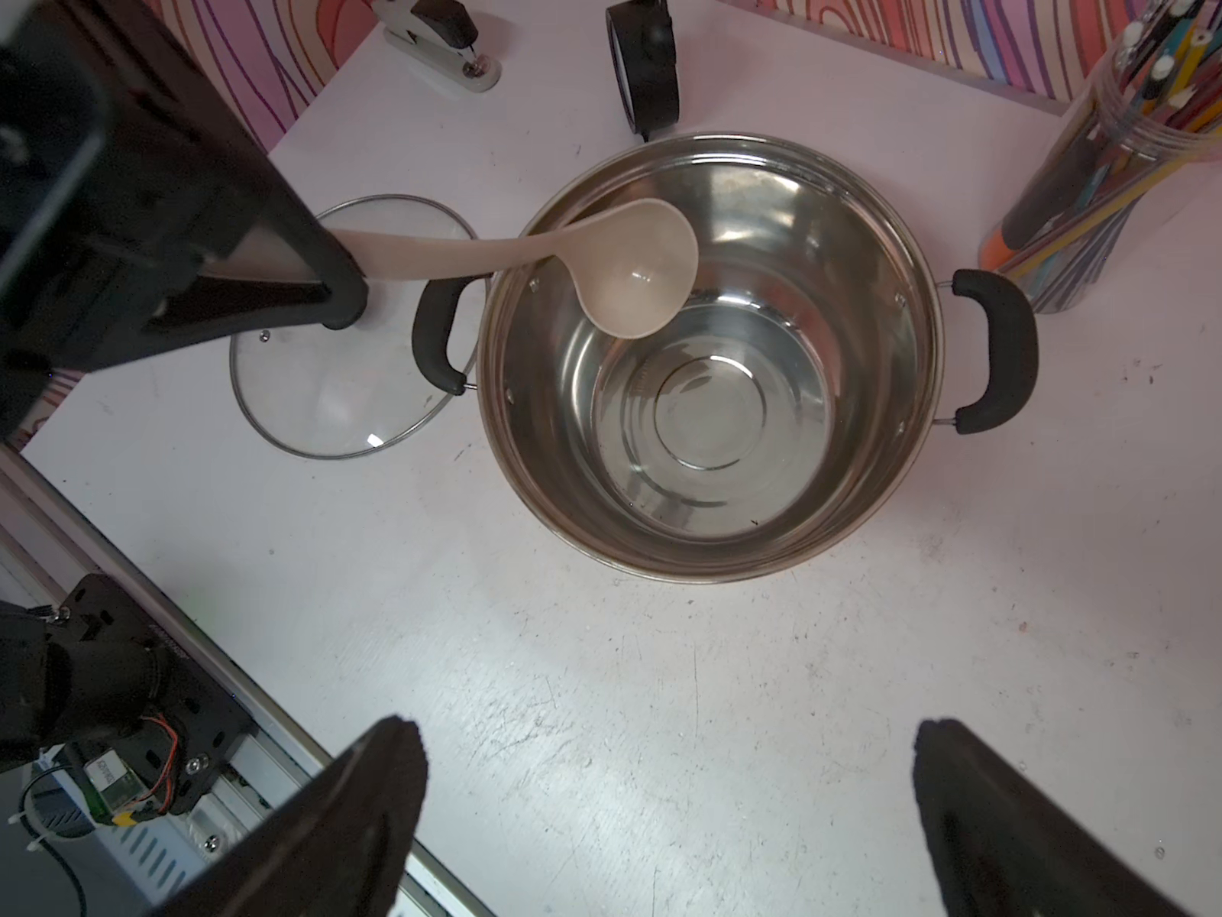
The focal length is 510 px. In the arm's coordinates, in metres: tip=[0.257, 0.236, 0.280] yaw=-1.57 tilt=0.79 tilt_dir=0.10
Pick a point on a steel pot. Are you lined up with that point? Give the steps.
Steel pot: at (866, 502)
Spot straight below the gripper: (719, 671)
Error right in the picture: about 0.079 m
Error up in the picture: about 0.083 m
Picture right, in the arm's axes = (cos(yaw), sin(yaw)) = (cos(-1.57), sin(-1.57)) = (0.001, -1.000)
Picture up, in the arm's axes = (-sin(yaw), cos(yaw)) = (1.000, 0.001)
Move = error right * picture right + error up * picture up = 0.079 * (0.001, -1.000) + 0.083 * (1.000, 0.001) = (0.083, -0.079) m
New position = tip + move = (0.257, 0.236) + (0.083, -0.079) = (0.340, 0.157) m
Distance to move = sqrt(0.083^2 + (-0.079)^2) = 0.115 m
Lined up (within 0.02 m)? 0.115 >= 0.02, so no
